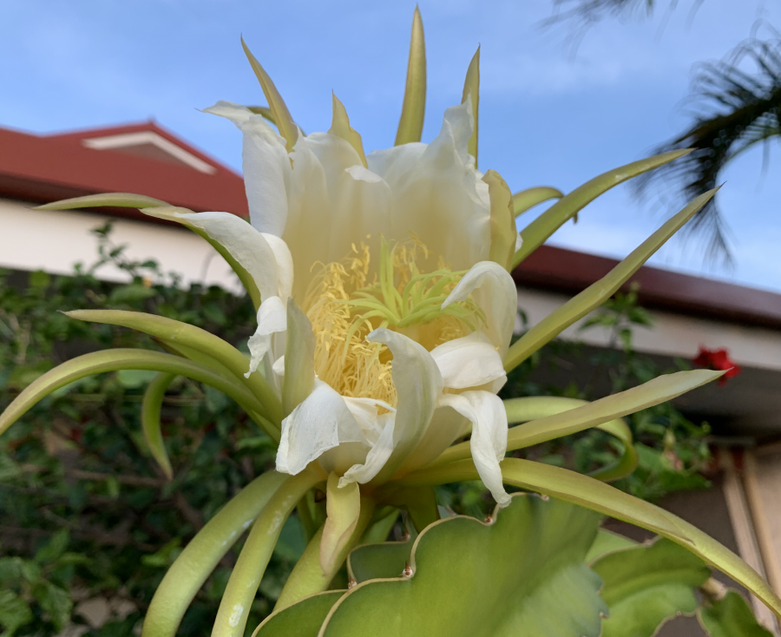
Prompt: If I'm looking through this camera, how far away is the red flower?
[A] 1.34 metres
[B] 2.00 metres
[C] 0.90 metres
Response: [A] 1.34 metres

